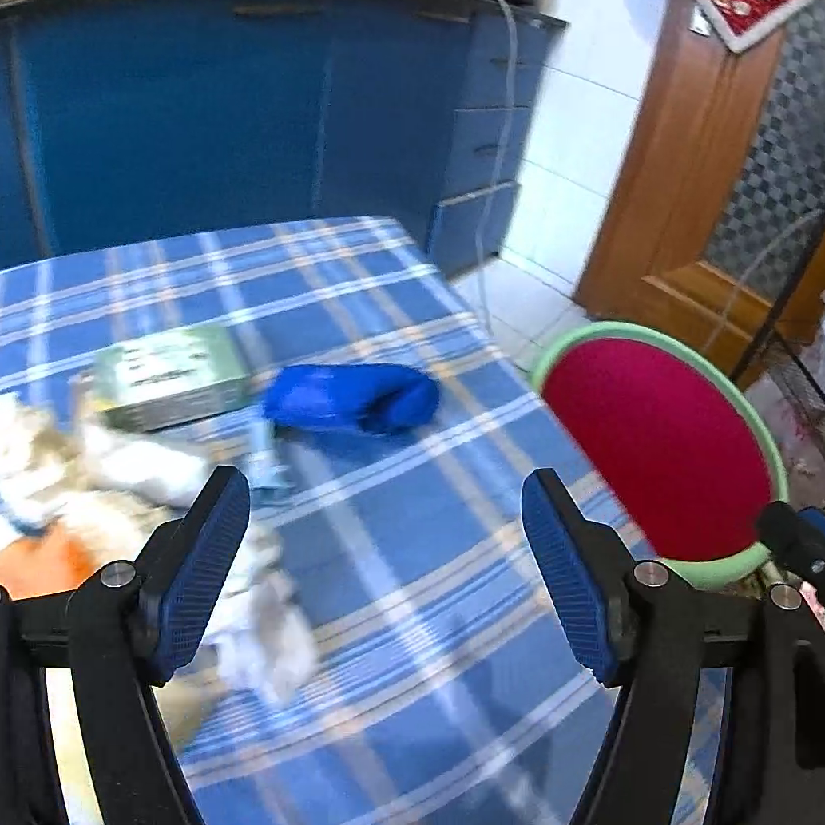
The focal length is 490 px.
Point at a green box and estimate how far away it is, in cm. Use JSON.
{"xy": [170, 375], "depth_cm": 24.9}
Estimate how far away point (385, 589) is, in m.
0.207
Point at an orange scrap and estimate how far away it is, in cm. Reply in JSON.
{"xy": [34, 559], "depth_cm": 14.1}
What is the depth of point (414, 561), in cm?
21.9
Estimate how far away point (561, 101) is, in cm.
118.7
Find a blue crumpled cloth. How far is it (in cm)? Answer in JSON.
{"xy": [354, 399], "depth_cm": 23.1}
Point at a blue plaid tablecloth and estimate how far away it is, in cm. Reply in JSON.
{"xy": [402, 599], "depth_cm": 20.3}
